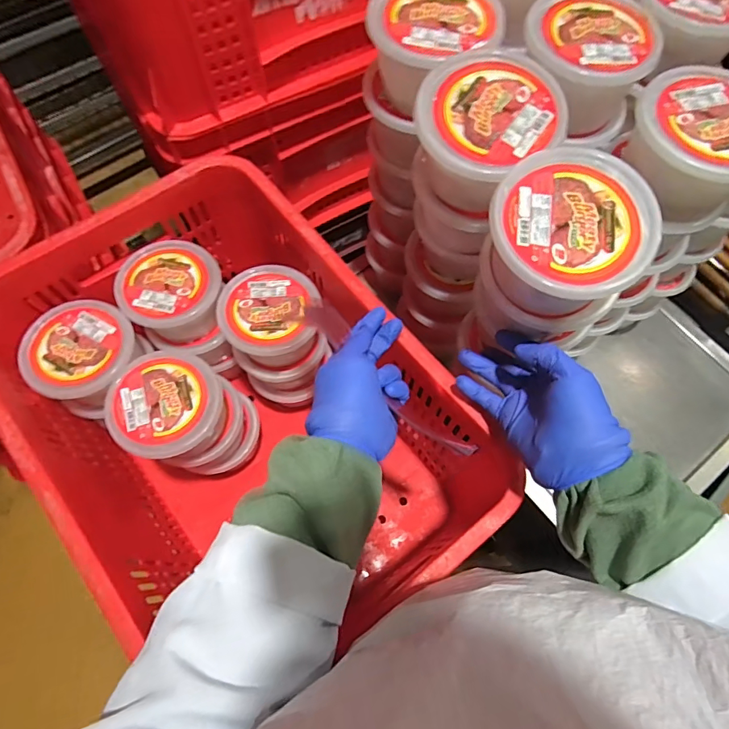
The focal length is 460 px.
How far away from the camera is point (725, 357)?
68.4 centimetres

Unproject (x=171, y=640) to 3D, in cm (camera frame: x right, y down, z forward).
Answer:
(-11.1, 16.0, 25.7)

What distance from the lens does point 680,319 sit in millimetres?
713

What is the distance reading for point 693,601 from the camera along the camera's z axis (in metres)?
0.271

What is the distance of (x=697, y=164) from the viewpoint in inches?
13.76

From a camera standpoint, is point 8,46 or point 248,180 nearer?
point 248,180

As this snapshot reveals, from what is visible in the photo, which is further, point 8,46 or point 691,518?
point 8,46

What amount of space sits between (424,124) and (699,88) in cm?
23.5

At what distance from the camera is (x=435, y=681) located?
18.3 cm

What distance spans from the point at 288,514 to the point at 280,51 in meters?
0.570

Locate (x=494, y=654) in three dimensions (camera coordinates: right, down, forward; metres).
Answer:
(0.058, 0.130, 0.190)

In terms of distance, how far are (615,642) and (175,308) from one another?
52.6 centimetres

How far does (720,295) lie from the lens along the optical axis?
0.690 metres

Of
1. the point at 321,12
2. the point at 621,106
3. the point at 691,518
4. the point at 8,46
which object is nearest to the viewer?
the point at 691,518

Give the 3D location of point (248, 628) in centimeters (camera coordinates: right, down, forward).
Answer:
(-7.0, 16.1, 26.7)

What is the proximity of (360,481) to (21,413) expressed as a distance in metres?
0.352

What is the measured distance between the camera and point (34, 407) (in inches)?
19.57

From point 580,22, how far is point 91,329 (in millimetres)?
577

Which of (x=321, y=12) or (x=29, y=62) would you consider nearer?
(x=321, y=12)

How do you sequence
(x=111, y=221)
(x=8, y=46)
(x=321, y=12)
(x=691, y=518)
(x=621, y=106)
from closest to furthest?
(x=691, y=518)
(x=621, y=106)
(x=111, y=221)
(x=321, y=12)
(x=8, y=46)

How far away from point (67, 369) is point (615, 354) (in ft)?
2.463

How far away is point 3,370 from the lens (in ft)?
1.645

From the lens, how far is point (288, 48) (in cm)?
60.9
